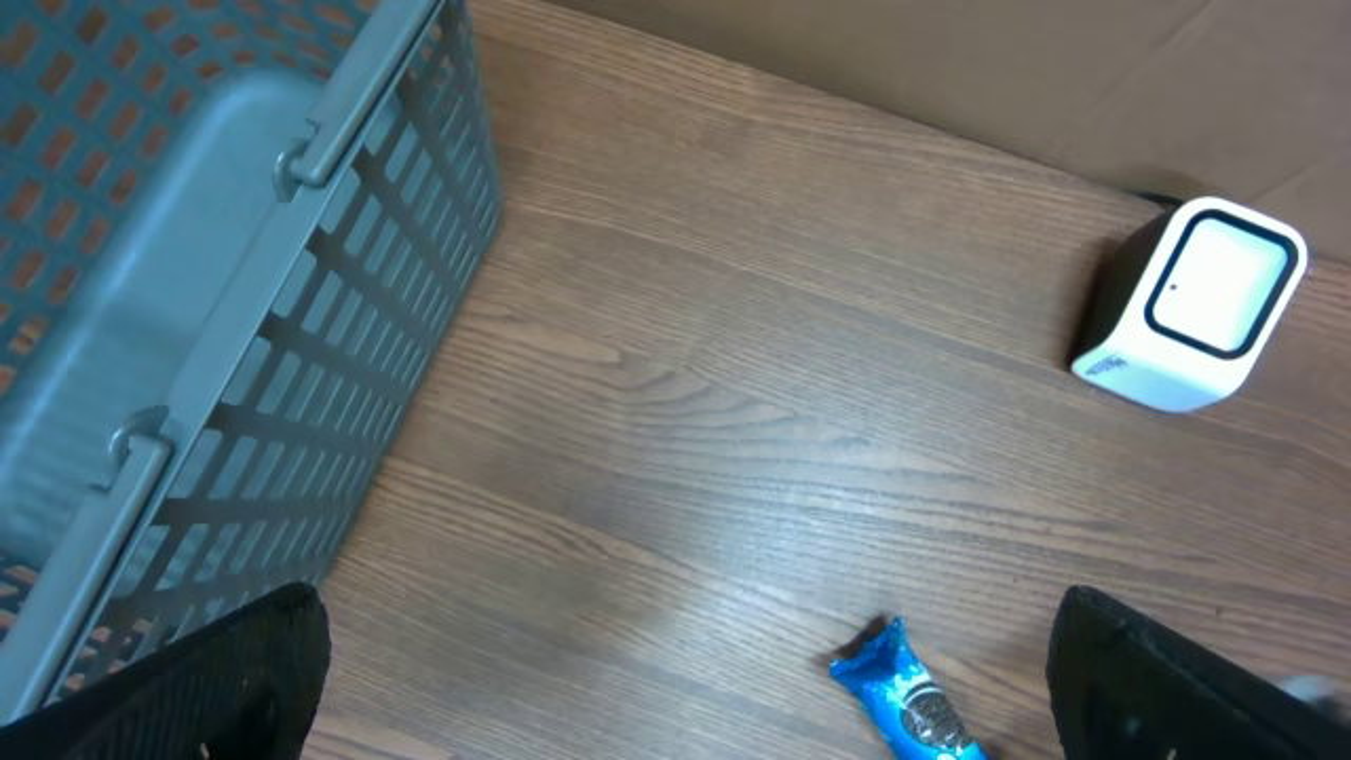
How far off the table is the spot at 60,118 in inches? 3.8
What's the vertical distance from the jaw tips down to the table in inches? 14.9
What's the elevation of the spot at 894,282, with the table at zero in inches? 0.0
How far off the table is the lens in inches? 18.8
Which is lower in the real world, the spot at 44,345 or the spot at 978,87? spot at 44,345
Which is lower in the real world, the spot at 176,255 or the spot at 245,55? spot at 176,255
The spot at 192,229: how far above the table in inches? 0.7
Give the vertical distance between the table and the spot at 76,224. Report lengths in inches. 2.2
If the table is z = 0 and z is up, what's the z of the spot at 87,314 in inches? 0.9
